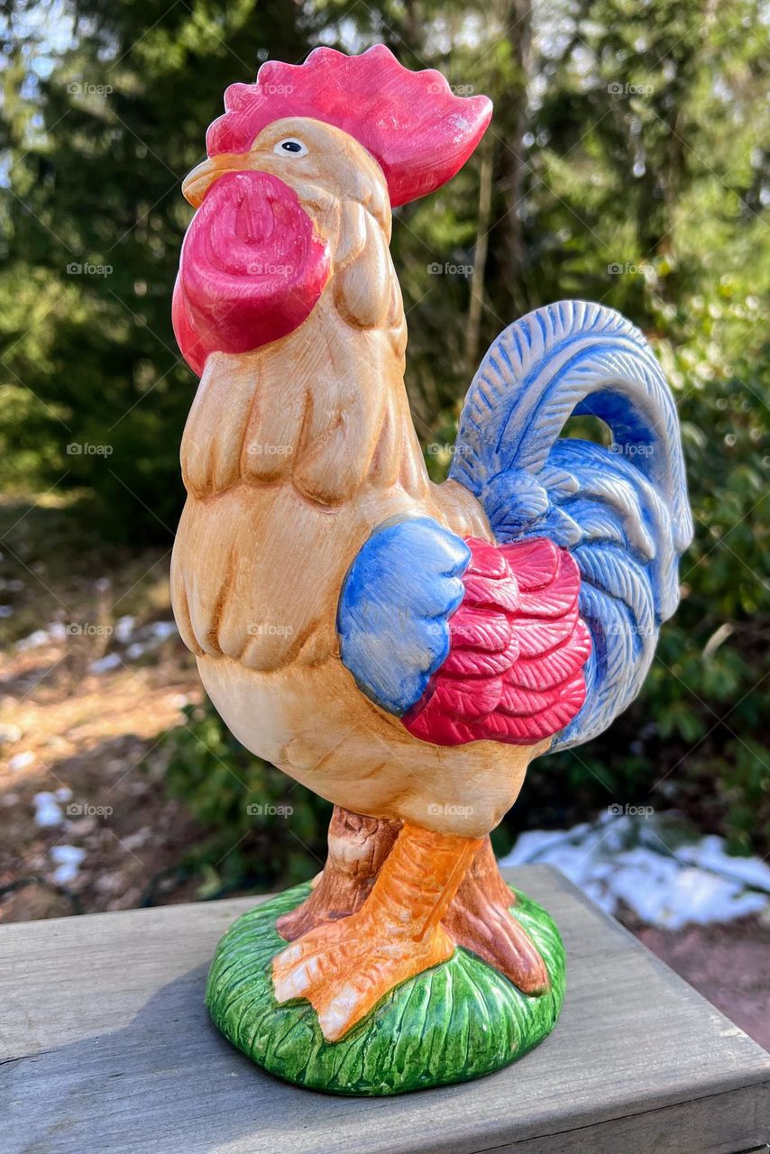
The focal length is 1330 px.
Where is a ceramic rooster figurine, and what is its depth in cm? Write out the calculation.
Pixel: (390, 554)
Endpoints: (350, 61), (447, 1079)
Size in the image = sqrt((447 - 350)^2 + (1079 - 61)^2) = 1023 px
Real size: about 33.0 cm
Distance from the camera = focal length * real size / size in the image = 1330 * 33.0 / 1023 = 42.9 cm
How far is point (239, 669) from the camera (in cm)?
42.7
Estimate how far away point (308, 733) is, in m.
0.427
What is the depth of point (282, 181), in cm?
40.6
